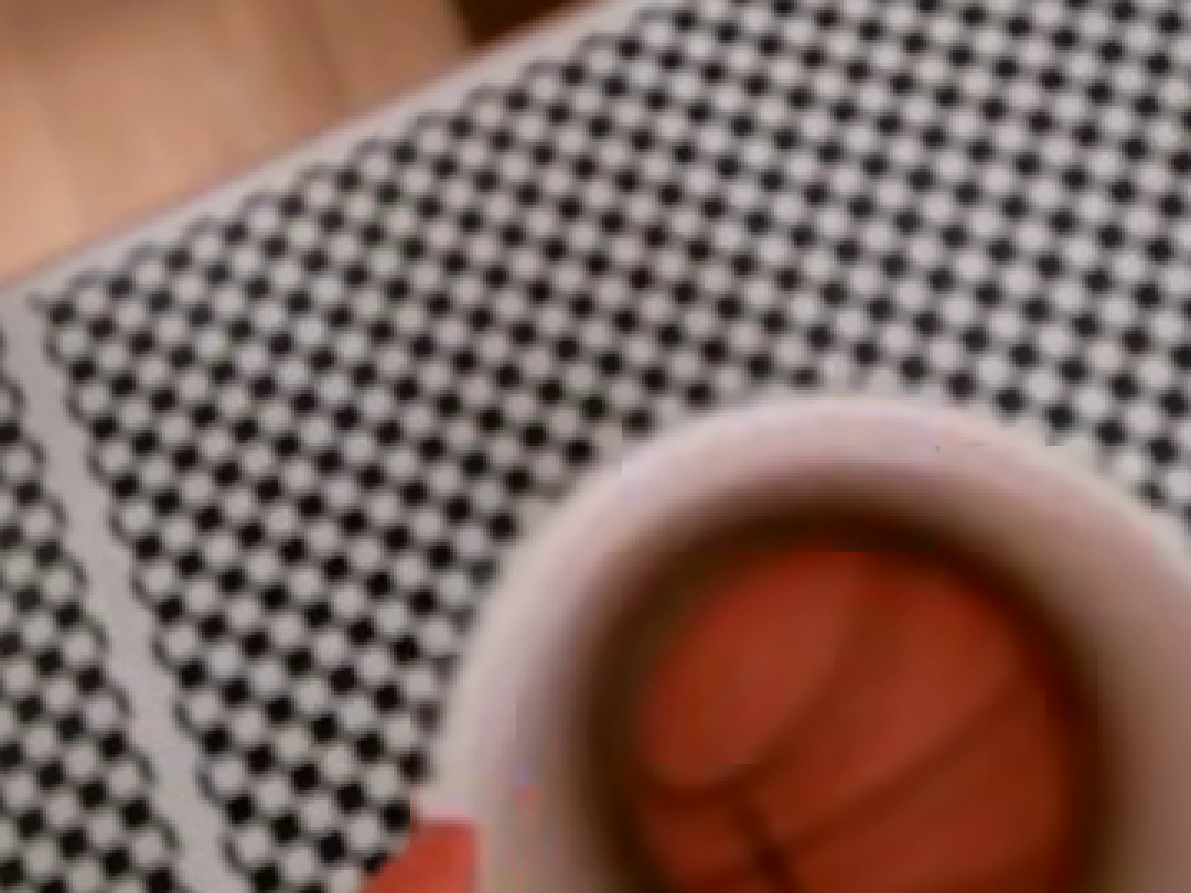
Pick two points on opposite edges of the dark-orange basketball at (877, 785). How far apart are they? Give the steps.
Actual size ≈ 6.8 cm
Endpoints: (616, 775), (1096, 795)
Apparent size = sqrt((1096 - 616)^2 + (795 - 775)^2) = 480 px
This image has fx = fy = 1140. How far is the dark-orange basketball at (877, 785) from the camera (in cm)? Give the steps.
Depth = focal length * actual size / apparent size = 1140 * 6.8 / 480 = 16.1 cm
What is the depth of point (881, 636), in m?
0.170
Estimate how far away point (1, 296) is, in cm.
23.8
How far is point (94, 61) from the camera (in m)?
0.764
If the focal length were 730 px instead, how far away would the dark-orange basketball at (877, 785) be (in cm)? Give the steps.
Depth = focal length * actual size / apparent size = 730 * 6.8 / 480 = 10.3 cm
